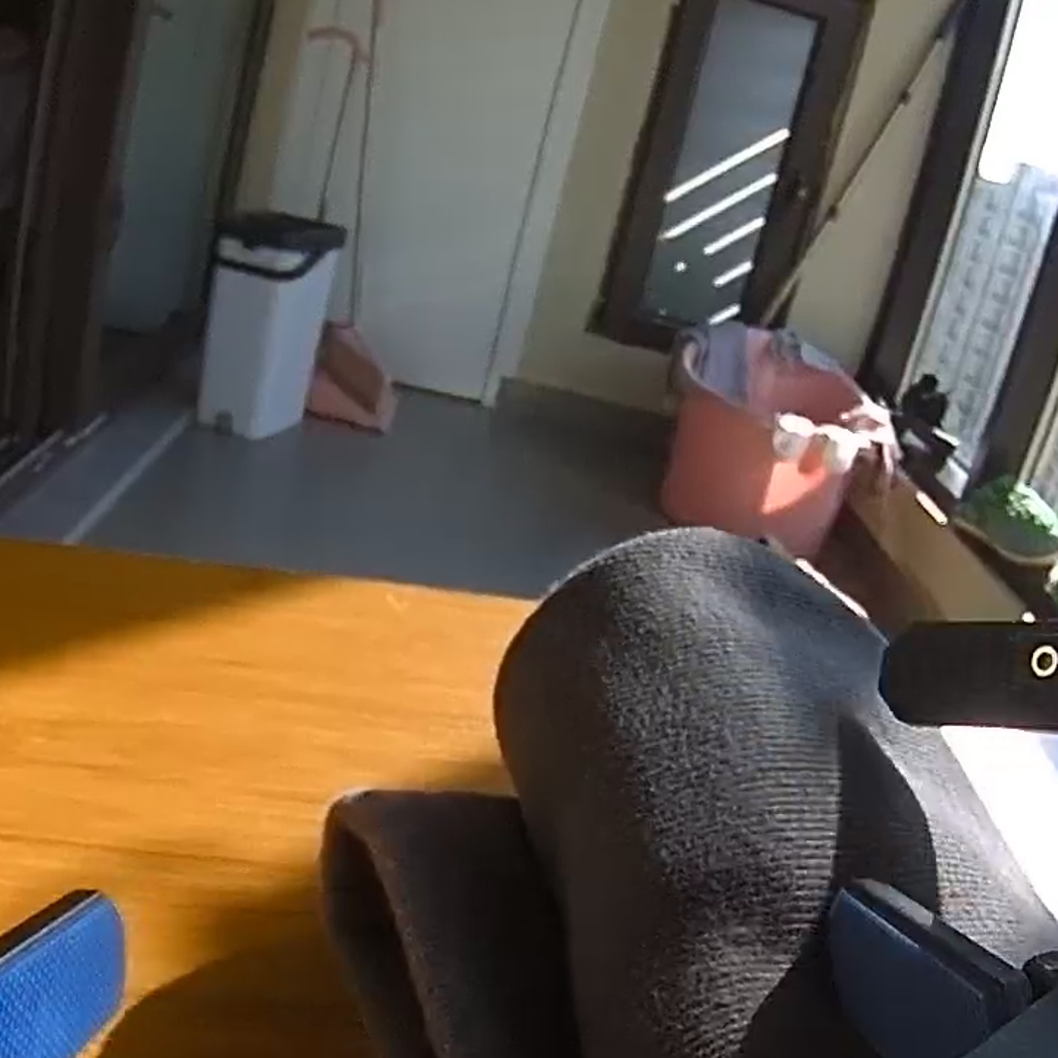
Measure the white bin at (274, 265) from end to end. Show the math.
Physical span ~ 41.8 cm
Edge pixels: (234, 433), (287, 216)
Apparent span = sqrt((287 - 234)**2 + (433 - 216)**2) = 223 px
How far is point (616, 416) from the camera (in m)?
2.520
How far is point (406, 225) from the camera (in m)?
2.328
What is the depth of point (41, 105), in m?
1.381
